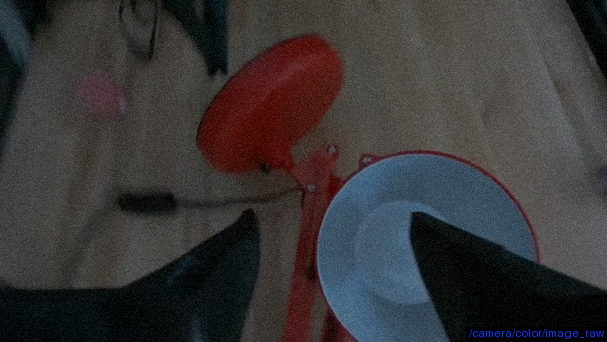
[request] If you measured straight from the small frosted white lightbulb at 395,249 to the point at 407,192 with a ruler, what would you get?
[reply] 1.5 in
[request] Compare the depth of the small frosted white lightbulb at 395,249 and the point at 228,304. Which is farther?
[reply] the small frosted white lightbulb at 395,249
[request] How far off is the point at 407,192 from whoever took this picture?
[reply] 7.9 in
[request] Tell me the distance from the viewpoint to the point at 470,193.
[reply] 7.5 in
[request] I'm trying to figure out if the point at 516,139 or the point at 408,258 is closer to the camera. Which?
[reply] the point at 408,258
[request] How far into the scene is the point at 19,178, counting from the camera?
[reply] 14.5 in
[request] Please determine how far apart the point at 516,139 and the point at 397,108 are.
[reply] 5.1 in
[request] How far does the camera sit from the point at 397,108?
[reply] 13.8 in
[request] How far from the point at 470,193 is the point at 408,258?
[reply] 2.2 in
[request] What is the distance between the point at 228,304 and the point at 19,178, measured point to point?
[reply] 17.5 in
